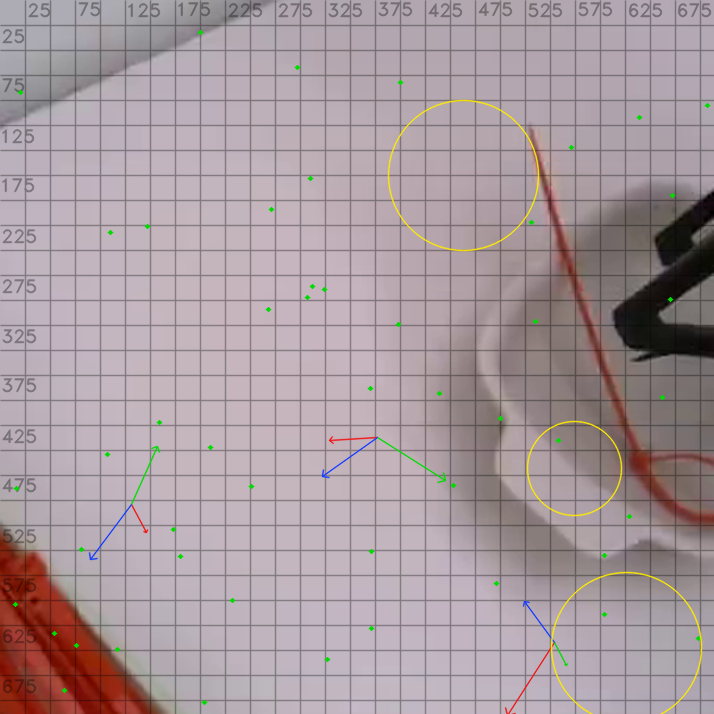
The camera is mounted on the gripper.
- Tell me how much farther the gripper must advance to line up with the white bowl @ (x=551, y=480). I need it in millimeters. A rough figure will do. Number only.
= 174
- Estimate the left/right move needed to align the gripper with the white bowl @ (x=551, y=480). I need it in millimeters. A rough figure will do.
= 72 to the right
